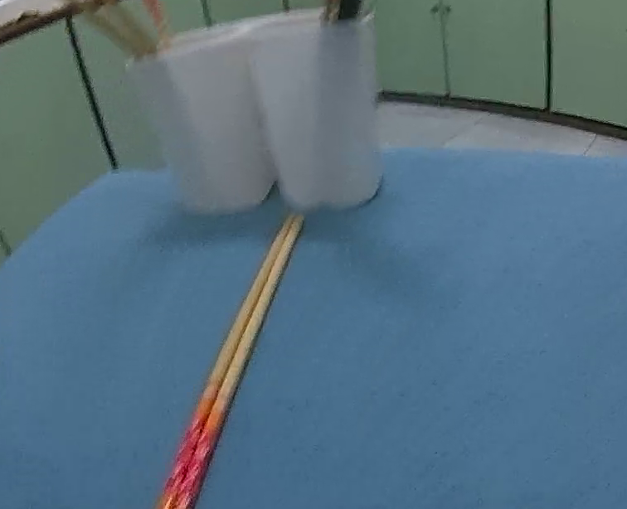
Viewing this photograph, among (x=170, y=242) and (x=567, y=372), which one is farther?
(x=170, y=242)

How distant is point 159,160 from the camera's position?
1682 millimetres

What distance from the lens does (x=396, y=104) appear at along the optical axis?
239.5 cm

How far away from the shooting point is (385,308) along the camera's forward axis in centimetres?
23.7

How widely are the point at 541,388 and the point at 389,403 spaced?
0.201ft

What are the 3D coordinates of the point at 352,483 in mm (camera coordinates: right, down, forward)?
(13, 76, 158)

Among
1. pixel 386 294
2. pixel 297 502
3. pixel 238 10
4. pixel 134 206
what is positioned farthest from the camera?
pixel 238 10

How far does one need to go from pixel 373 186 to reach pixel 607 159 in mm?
206

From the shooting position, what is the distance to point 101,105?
146.0 cm

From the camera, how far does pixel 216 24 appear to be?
1.701m

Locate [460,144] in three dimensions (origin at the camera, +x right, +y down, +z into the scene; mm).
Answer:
(535, -428, 1826)

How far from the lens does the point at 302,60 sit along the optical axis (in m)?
0.274

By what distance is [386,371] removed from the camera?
0.659 feet

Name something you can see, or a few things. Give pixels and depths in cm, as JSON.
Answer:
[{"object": "blue mat", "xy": [498, 355], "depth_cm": 19.8}]

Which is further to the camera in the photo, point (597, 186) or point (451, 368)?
point (597, 186)

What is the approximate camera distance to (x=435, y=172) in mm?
361

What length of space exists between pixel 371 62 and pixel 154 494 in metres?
0.256

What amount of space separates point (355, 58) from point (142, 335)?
191 millimetres
